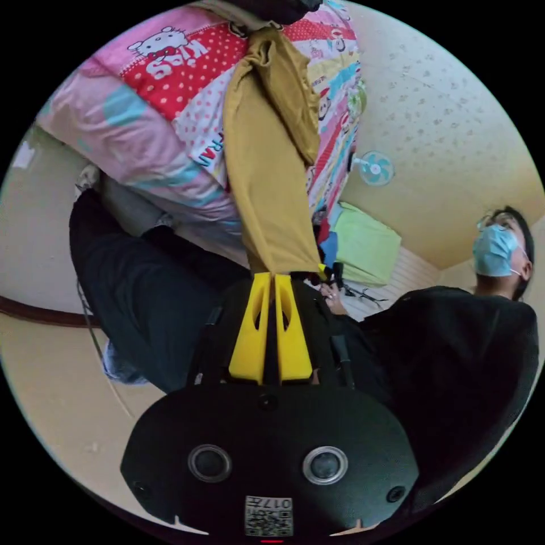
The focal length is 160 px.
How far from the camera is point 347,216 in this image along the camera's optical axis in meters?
2.507

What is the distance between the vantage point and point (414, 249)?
97.57 inches

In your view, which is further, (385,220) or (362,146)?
(385,220)

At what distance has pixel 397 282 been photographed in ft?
8.374

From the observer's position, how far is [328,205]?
137.1 cm

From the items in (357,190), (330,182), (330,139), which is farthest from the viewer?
(357,190)

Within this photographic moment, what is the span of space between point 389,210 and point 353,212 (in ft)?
2.062

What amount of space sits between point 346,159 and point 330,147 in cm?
72.0

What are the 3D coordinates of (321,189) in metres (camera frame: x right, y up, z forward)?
(0.318, 0.616, 0.999)

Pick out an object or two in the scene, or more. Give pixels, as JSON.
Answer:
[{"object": "mustard-yellow cotton sweatshirt", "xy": [271, 170]}]

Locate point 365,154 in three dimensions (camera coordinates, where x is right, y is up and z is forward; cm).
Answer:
(102.5, 141.5, 133.5)

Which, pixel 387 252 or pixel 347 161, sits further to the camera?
pixel 387 252

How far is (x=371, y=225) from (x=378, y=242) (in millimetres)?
322

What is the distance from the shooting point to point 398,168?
1373 mm

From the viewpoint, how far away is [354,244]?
98.38 inches

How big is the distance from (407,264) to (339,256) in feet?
5.133

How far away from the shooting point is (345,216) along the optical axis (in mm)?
2513

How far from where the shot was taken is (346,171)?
1.477m
